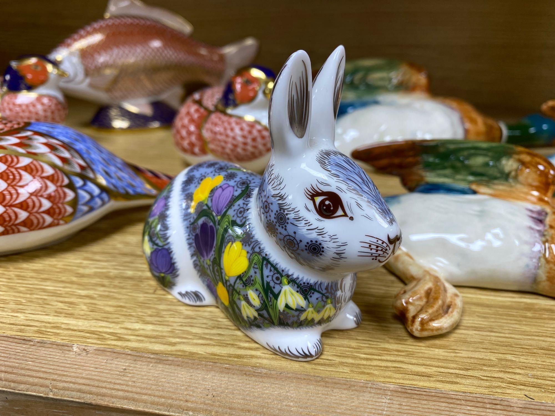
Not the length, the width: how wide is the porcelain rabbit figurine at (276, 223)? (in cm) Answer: 7.5
